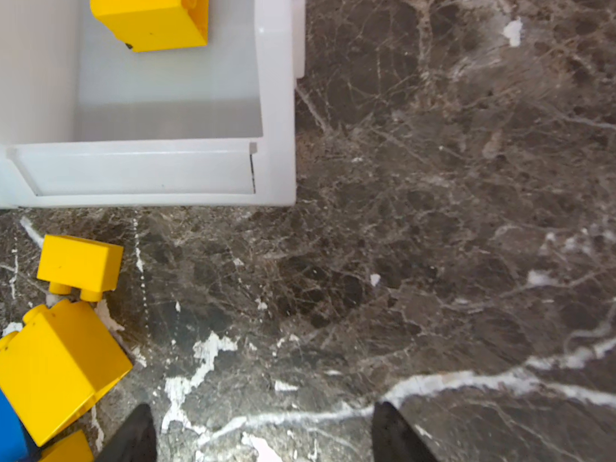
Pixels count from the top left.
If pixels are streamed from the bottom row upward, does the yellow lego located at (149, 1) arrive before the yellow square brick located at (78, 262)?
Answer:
No.
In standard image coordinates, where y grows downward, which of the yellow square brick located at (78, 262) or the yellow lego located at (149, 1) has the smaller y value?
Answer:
The yellow lego.
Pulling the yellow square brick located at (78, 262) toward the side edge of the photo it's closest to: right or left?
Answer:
Left.
